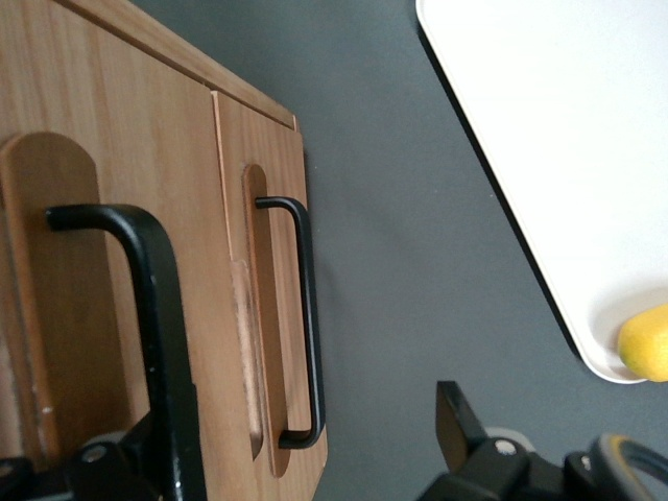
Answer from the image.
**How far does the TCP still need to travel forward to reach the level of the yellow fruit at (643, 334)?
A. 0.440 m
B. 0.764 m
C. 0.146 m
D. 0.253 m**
C. 0.146 m

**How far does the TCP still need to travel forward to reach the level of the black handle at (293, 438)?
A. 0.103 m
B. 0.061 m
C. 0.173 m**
A. 0.103 m

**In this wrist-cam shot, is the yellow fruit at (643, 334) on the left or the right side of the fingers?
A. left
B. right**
B. right

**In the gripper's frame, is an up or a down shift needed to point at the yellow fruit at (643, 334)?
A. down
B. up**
A. down

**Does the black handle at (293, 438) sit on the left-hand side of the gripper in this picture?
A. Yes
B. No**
A. Yes

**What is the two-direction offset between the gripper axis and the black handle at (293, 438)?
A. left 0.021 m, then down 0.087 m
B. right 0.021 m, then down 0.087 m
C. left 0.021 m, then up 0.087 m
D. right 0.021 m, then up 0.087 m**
A. left 0.021 m, then down 0.087 m

